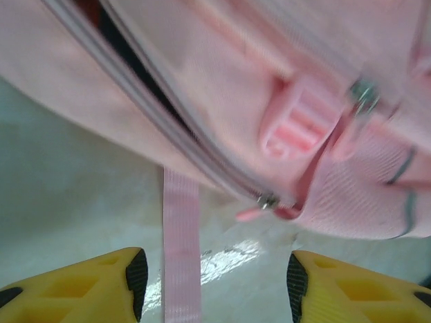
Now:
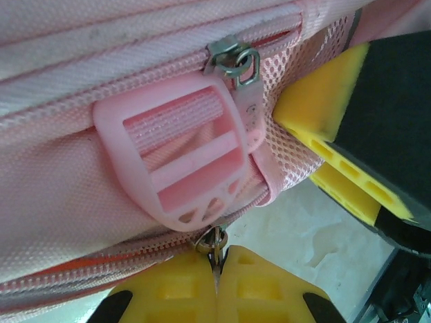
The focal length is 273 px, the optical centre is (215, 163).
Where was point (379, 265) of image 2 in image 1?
[424, 276]
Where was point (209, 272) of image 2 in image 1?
on the gripper
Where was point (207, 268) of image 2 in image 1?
on the gripper
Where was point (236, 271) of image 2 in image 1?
on the gripper
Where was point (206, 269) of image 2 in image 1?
on the gripper
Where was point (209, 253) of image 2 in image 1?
on the gripper
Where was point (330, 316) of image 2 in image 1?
on the gripper
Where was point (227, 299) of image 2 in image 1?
on the gripper
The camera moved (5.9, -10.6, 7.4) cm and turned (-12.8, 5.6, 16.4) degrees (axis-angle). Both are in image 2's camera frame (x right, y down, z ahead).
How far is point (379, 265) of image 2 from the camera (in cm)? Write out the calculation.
In image 1: (424, 276)
Lens distortion: small
Without the rotation = (424, 276) rotated by (12.8, -5.6, -16.4) degrees = (390, 153)
Shift in y = 153 − 265 = -112 px
Pixels from centre = 153 − 163 = -10 px
Depth = (focal length × move down − pixels from centre × move ahead) ÷ shift = (273 × (-10.6) − (-10) × 7.4) ÷ (-112) = (-2893.8 − (-74)) ÷ (-112) = -2819.8 ÷ (-112) = 25.2 cm
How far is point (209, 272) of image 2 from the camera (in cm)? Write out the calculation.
In image 1: it moves with the camera, so can't triangulate
Depth by eye ≈ 7.3 cm
